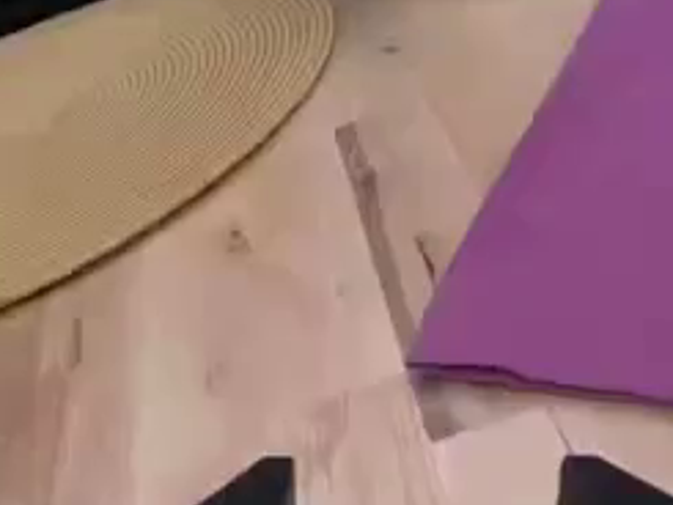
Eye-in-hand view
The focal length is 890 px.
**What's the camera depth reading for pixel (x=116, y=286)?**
Pixel (x=116, y=286) sits about 357 mm away.

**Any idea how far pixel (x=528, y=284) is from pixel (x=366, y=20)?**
Best guess: 251 mm.

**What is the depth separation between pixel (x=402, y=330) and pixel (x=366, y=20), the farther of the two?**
Pixel (x=366, y=20) is 205 mm farther back.

